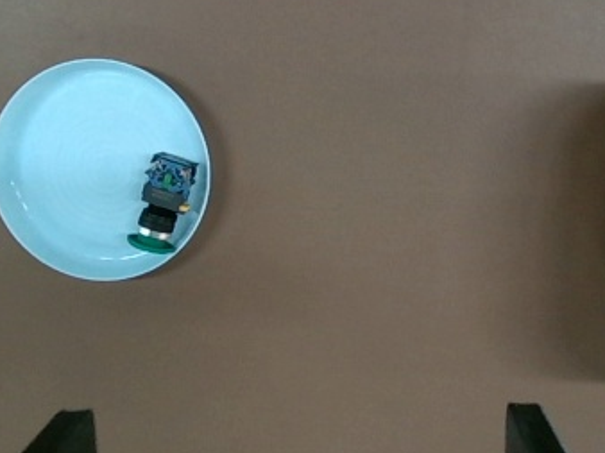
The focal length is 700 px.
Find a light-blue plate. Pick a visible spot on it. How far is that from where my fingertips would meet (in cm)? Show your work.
Where the fingertips would meet: at (305, 418), depth ≈ 16.4 cm
Light-blue plate: at (76, 140), depth ≈ 58.5 cm
Forward = object depth - fingertip depth = 58.5 - 16.4 = 42.1 cm
Right of the fingertips ≈ -22.1 cm
Down from the fingertips ≈ -7.6 cm
Total distance = √(forward² + right² + down²) = √(42.1² + (-22.1)² + (-7.6)²) = 48.2 cm
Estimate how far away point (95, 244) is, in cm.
59.5
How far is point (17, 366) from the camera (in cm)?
61.3
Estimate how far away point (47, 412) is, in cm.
61.7
